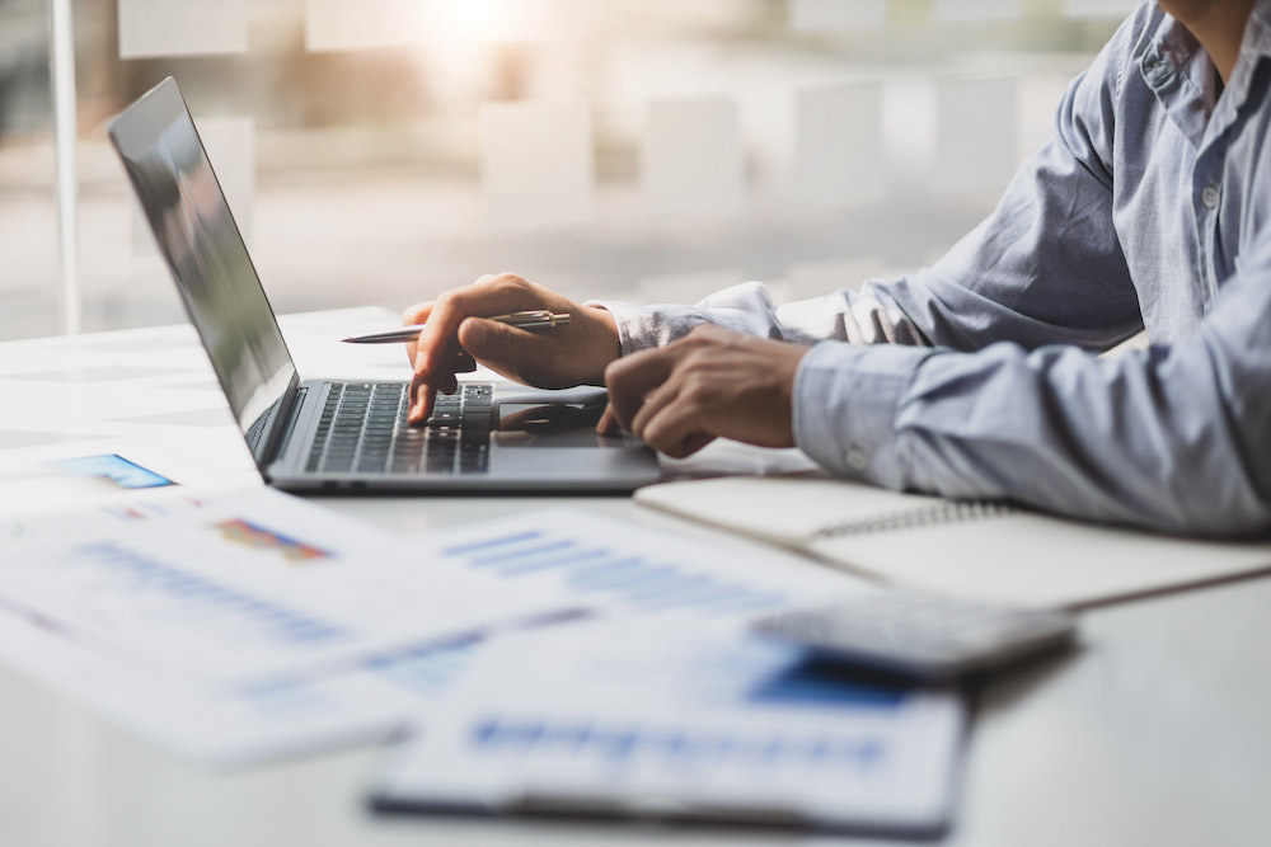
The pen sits 1390 mm from the camera.
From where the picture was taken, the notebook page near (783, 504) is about 1132 mm away.
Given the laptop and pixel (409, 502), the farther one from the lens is the laptop.
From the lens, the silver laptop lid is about 1285 mm away.
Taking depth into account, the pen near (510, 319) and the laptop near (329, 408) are 122 mm apart.
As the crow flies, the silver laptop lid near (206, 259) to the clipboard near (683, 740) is 531 mm.
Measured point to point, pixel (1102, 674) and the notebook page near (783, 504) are 228 mm apart.
